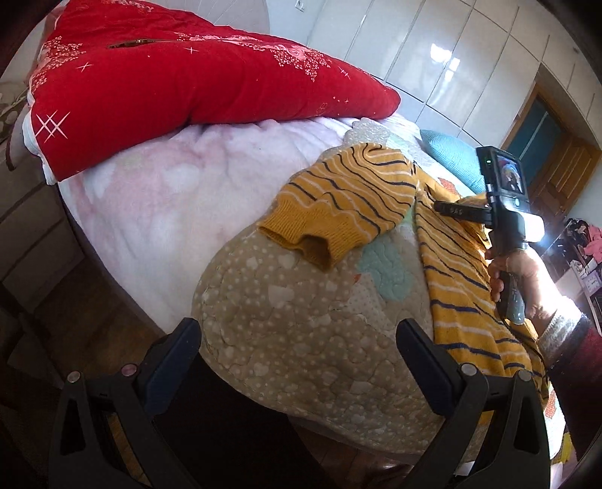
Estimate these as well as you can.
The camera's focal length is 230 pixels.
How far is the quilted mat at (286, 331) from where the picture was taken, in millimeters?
Approximately 162 mm.

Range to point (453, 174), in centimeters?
Approximately 64.1 cm.

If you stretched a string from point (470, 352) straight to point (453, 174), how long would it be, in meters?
Approximately 0.716 m.

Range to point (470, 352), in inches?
Approximately 6.1 in.

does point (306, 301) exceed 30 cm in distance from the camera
No.

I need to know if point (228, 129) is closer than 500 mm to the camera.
Yes.

